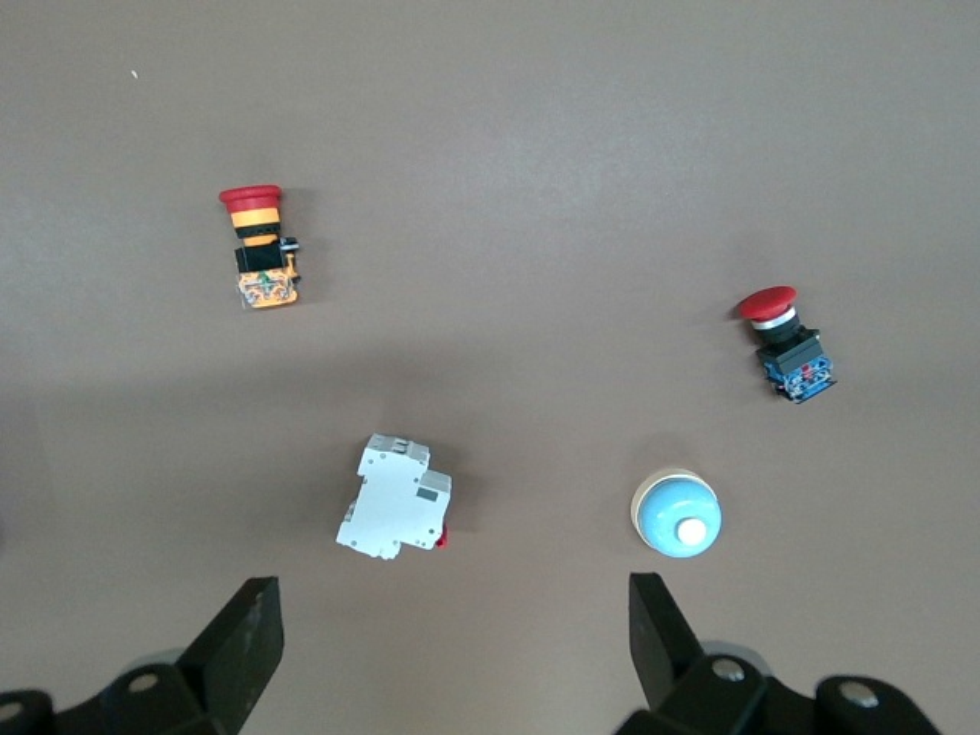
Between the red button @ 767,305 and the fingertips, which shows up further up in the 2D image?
the red button @ 767,305
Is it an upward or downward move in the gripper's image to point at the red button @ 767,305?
up
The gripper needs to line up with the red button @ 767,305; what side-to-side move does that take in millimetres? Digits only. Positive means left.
-200
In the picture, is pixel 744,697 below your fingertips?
yes
